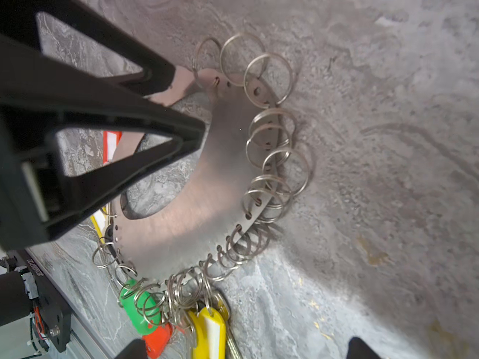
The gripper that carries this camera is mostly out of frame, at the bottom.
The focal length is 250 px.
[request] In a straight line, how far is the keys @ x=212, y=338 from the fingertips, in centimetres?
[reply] 7.5
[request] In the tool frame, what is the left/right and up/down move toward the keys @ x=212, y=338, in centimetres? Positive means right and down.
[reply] [-2.0, 5.5]
